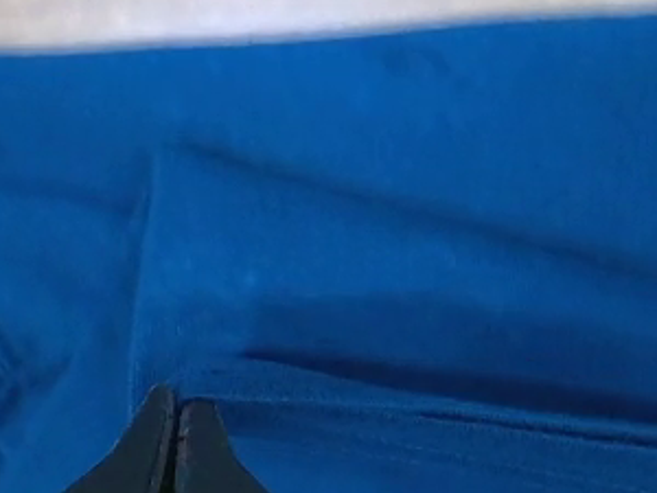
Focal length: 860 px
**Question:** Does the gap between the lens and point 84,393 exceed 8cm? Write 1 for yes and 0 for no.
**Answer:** 1

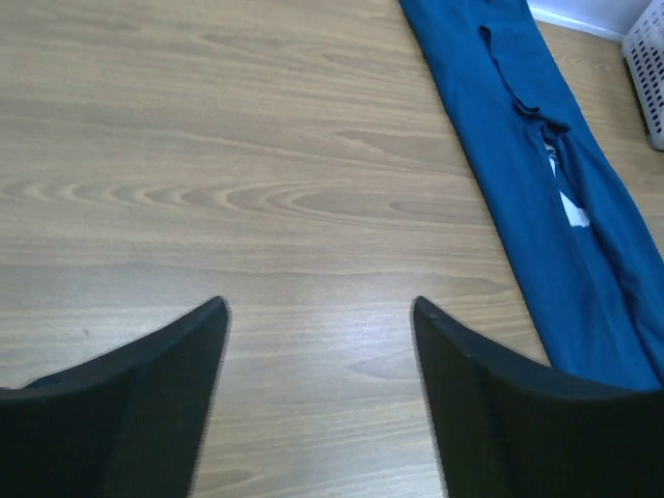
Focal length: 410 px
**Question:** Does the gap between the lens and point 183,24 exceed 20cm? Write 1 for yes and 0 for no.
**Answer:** 1

